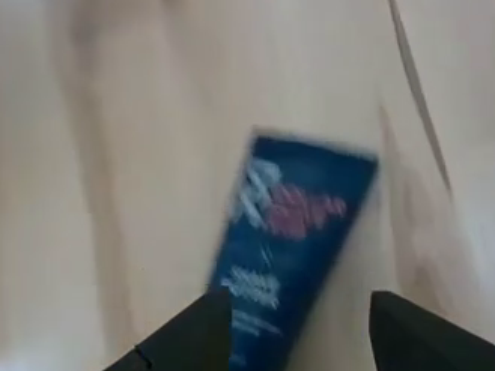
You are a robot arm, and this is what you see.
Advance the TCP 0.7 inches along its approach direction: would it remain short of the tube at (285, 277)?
yes
